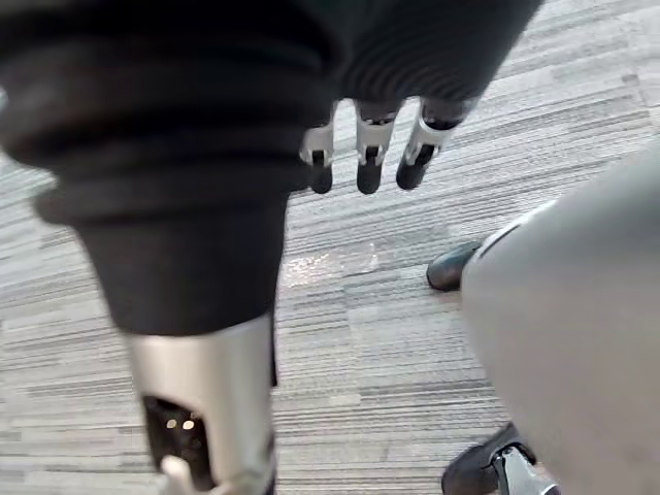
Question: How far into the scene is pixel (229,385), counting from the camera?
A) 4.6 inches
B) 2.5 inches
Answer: B)

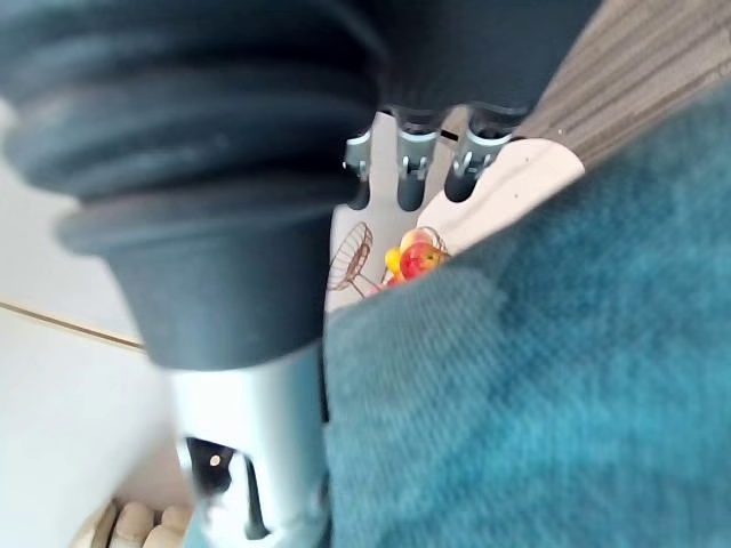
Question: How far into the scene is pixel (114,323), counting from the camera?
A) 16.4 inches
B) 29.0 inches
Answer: B)

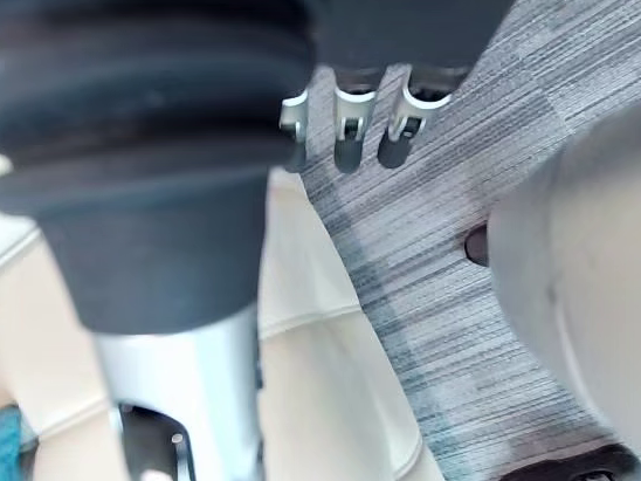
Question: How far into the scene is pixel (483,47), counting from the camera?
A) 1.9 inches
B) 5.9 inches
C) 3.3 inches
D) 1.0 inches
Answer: C)

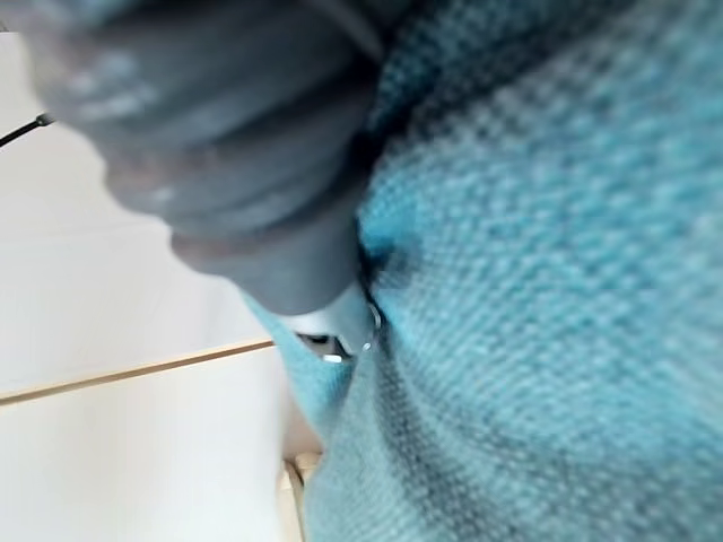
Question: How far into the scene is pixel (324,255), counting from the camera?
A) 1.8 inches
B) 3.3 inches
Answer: B)

